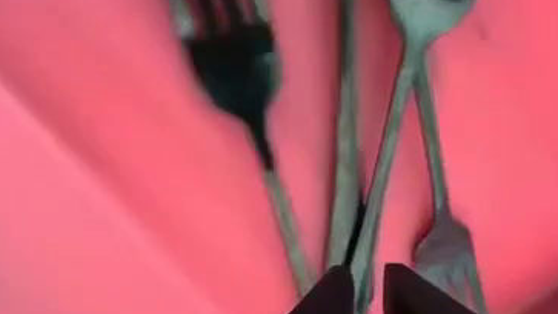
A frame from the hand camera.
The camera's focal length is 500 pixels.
[INFO] the pink plastic tray located at (49, 177) offset from the jaw tips along pointing direction: 0.039 meters
[INFO] distance from fingertips to the dark fork located at (228, 39): 0.081 meters
[INFO] gripper line to the pink plastic tray located at (49, 177), vertical (wrist cam): 0.011 meters up
[INFO] the pink plastic tray located at (49, 177) L-R distance from jaws: 0.089 meters to the left
